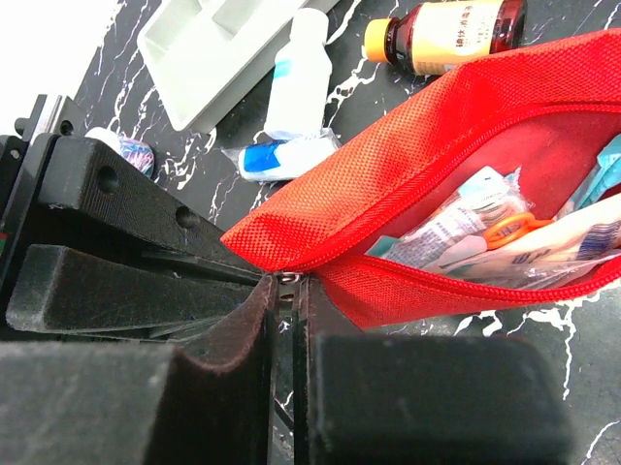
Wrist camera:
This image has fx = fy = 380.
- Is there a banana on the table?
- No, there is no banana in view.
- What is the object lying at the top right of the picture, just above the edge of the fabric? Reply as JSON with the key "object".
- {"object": "brown bottle with a yellow-orange cap"}
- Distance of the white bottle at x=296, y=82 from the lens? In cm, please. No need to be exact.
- 29 centimeters
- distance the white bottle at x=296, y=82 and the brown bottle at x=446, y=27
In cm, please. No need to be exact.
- 11 centimeters
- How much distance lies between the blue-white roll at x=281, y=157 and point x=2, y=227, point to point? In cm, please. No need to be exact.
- 22 centimeters
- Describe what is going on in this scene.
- Black gripper fingers are at the edge of an open red zippered pouch, which holds several plastic-wrapped packets and something with an orange loop. The pouch is over a black marble-patterned surface with white veins. Around it are a pale tray, some bottles and a small blue and white wrapped item.
